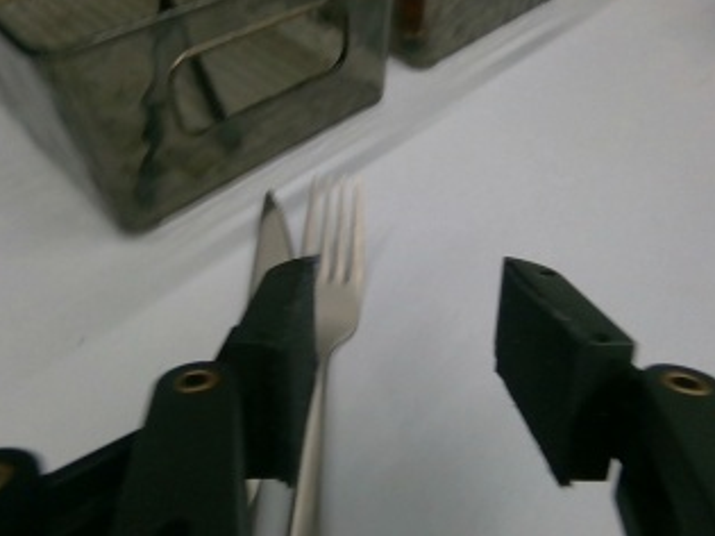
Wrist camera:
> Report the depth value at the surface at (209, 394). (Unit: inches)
It's about 2.6 inches away.
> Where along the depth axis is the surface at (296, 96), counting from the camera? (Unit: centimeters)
It's roughly 21.3 centimeters from the lens.
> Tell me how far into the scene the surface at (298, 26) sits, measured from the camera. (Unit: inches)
Around 11.9 inches.
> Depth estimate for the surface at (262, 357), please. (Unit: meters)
Close to 0.073 meters.
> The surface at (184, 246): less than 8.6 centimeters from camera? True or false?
false
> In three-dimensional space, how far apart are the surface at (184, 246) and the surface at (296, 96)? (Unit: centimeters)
Around 8.0 centimeters, point to point.
